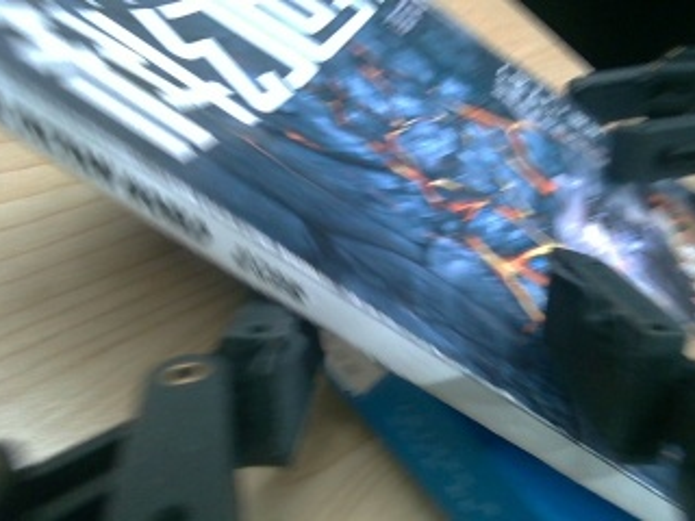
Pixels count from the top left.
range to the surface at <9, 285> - 5.2 inches
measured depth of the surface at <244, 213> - 3.3 inches
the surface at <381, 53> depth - 6.7 inches
